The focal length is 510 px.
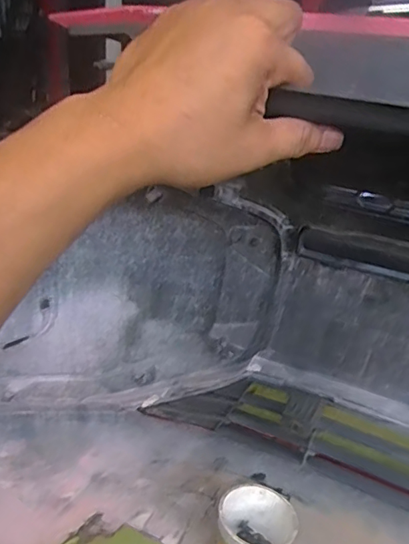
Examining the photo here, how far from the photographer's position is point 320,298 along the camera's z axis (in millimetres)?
649

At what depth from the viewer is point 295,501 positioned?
2.250 ft

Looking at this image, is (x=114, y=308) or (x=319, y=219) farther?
(x=114, y=308)

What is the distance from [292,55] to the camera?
0.296 meters

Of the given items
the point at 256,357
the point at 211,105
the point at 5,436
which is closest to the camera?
the point at 211,105

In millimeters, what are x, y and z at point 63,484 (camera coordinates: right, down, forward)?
(-203, 306, 686)

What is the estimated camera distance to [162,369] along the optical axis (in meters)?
0.721

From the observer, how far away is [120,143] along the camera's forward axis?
0.267 meters

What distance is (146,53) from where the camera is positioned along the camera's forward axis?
29.4cm

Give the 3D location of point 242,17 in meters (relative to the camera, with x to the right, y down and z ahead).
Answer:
(0.019, -0.129, 0.285)

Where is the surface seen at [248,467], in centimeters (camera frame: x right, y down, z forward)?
(6.8, 29.7, 73.8)

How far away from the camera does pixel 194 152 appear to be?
284 millimetres

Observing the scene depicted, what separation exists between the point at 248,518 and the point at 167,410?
0.178m

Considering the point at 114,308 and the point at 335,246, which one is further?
the point at 114,308

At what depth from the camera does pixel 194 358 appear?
720mm

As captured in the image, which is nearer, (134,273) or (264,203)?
(264,203)

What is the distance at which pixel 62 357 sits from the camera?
707mm

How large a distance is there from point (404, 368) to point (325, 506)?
23.2 centimetres

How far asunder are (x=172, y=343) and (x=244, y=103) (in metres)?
0.477

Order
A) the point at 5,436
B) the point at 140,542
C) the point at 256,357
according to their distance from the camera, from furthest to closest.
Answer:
the point at 5,436
the point at 256,357
the point at 140,542

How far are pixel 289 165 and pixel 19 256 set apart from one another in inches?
13.78

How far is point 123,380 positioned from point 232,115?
20.25 inches

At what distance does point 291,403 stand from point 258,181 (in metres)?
0.267
